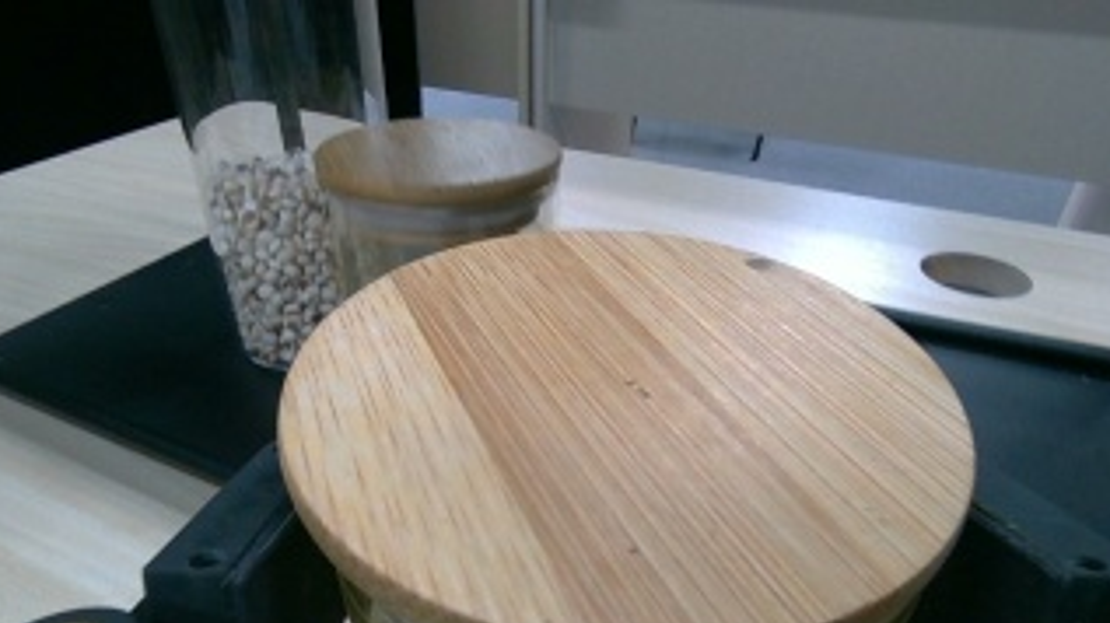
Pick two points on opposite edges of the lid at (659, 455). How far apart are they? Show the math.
Physical size ≈ 6.3 cm
Edge pixels: (280, 440), (972, 468)
Size in pixels = √((972 − 280)² + (468 − 440)²) = 693 px
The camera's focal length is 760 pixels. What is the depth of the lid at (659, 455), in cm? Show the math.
Depth = focal length × physical size ÷ size in pixels = 760 × 6.3 ÷ 693 = 6.9 cm
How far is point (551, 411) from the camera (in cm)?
7.4
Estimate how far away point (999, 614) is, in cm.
7.3
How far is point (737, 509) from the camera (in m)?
0.064
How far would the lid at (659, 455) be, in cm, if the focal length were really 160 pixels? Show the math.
Depth = focal length × physical size ÷ size in pixels = 160 × 6.3 ÷ 693 = 1.5 cm
